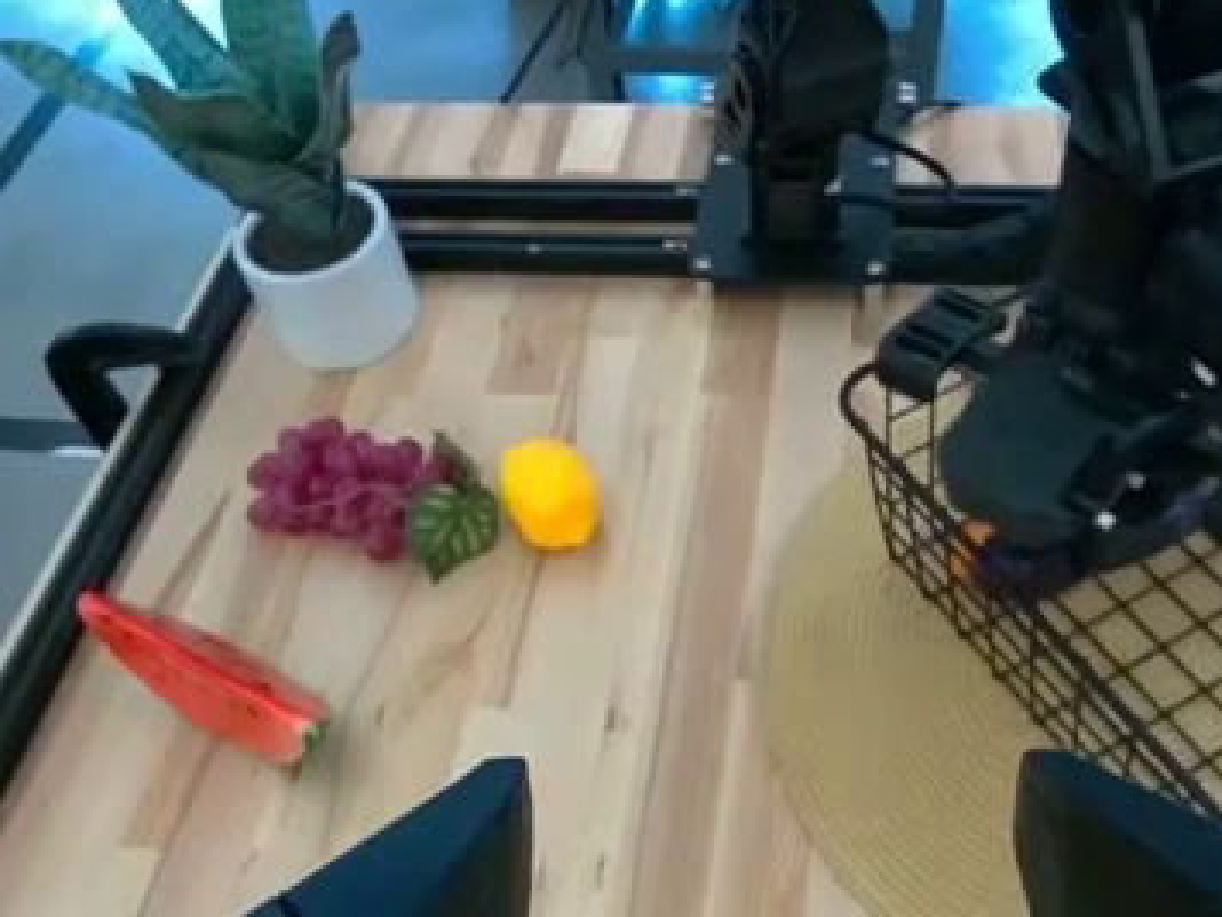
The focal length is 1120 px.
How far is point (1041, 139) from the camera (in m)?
0.78
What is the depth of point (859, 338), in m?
0.69
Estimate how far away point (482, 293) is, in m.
0.74
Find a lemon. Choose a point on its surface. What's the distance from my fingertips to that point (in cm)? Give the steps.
Where the fingertips would meet: at (772, 807), depth: about 11.0 cm
Lemon: at (547, 482), depth: about 58.5 cm
Forward = object depth - fingertip depth = 58.5 - 11.0 = 47.5 cm
Right of the fingertips: about -7.4 cm
Down from the fingertips: about -8.8 cm
Total distance = sqrt(forward^2 + right^2 + down^2) = sqrt(47.5^2 + (-7.4)^2 + (-8.8)^2) = 48.9 cm
